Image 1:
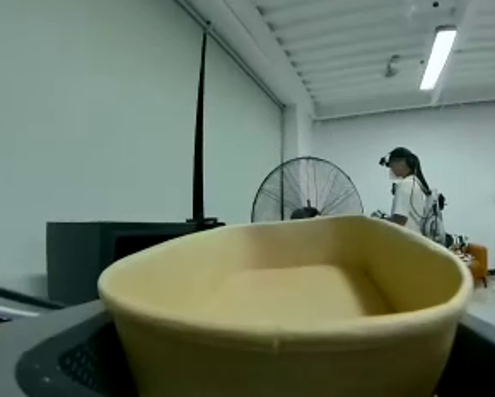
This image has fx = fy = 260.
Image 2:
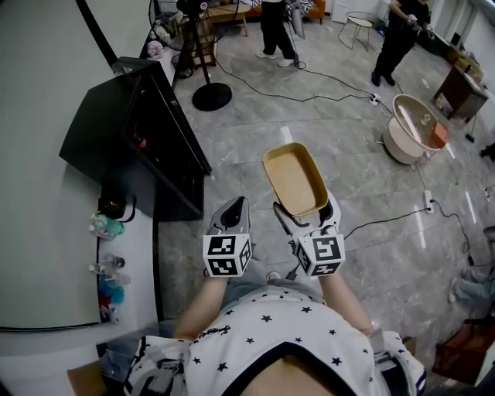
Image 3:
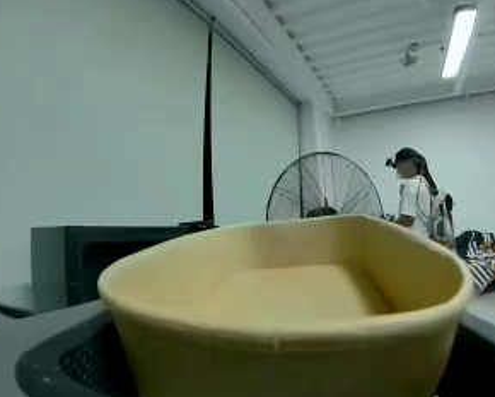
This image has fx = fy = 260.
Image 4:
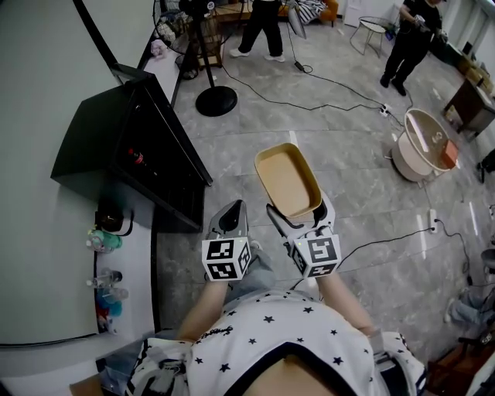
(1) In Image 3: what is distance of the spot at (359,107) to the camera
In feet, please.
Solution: 12.0 feet.
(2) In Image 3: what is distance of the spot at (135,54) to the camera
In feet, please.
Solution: I'd estimate 4.1 feet.
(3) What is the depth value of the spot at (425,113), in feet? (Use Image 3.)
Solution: The depth is 10.4 feet.
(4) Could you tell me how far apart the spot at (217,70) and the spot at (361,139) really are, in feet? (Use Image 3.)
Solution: 9.1 feet
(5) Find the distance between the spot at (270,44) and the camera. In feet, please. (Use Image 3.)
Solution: I'd say 7.2 feet.
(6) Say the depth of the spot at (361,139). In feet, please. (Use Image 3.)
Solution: The depth is 12.3 feet.
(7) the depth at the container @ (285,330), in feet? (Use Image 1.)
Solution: Around 0.2 feet.
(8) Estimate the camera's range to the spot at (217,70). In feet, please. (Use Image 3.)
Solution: The camera is 6.1 feet from the spot at (217,70).
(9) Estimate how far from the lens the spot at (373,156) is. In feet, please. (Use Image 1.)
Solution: 12.2 feet from the camera.
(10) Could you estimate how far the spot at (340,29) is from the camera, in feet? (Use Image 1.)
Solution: Roughly 7.4 feet.
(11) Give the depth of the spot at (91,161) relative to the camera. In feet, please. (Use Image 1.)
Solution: Roughly 3.5 feet from the viewpoint.
